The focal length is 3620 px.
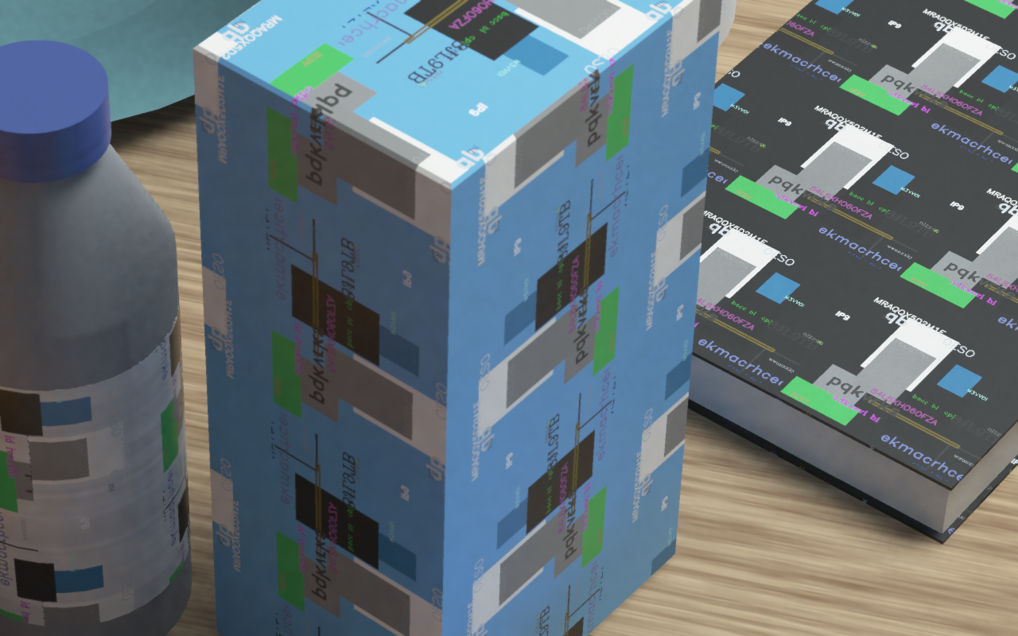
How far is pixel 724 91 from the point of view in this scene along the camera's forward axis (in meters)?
0.940

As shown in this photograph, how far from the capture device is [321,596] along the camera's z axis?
784 mm

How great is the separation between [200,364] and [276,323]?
150mm

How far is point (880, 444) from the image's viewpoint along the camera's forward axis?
2.775 feet

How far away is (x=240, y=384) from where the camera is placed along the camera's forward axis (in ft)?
2.494

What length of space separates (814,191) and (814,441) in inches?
3.15

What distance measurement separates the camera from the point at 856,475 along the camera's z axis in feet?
2.814

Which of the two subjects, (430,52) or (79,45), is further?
(79,45)

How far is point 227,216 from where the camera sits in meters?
0.730

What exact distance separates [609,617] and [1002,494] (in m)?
0.103

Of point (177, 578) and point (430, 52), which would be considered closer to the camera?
point (430, 52)

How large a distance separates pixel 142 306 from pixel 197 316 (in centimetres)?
14.9

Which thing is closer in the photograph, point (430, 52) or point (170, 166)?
point (430, 52)

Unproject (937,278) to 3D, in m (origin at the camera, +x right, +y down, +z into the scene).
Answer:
(0.105, -0.010, 0.889)

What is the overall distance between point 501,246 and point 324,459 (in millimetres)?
76

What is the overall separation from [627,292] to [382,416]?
62 millimetres

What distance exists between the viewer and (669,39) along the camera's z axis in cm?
72.2

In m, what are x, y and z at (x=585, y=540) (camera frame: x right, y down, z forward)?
(0.017, 0.049, 0.799)

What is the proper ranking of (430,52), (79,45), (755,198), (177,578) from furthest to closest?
(79,45)
(755,198)
(177,578)
(430,52)

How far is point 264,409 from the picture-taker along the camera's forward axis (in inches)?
29.90

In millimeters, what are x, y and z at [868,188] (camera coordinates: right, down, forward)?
(91, -33, 913)

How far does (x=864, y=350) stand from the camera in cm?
86.9

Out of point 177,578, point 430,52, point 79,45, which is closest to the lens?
point 430,52
